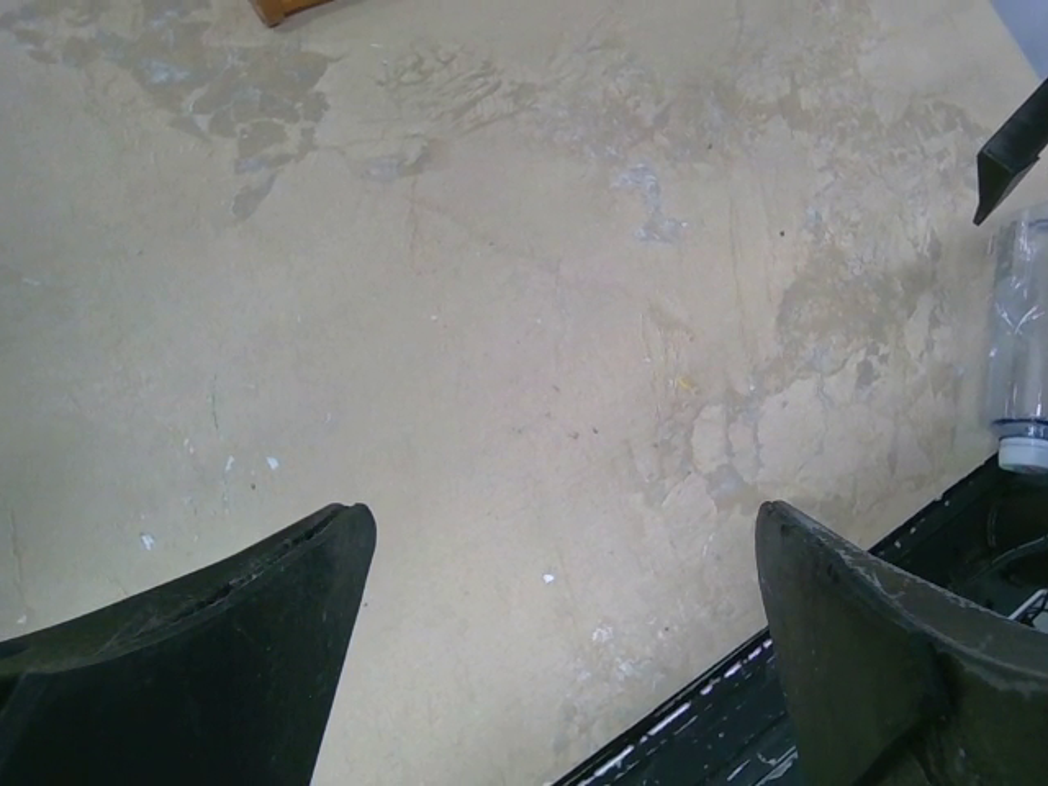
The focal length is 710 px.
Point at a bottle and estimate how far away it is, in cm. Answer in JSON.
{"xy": [1042, 244], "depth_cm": 46.5}
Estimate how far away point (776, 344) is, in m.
0.460
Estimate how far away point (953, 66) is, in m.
0.532
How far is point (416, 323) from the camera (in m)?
0.411
